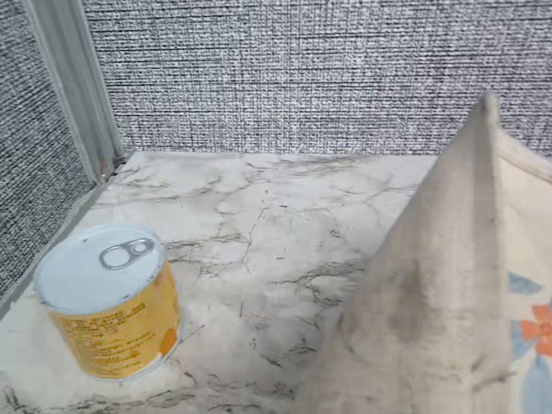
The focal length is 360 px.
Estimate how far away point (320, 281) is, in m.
0.28
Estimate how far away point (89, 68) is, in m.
0.42
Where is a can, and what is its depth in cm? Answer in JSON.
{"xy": [107, 292], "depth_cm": 19.8}
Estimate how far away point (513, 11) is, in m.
0.36
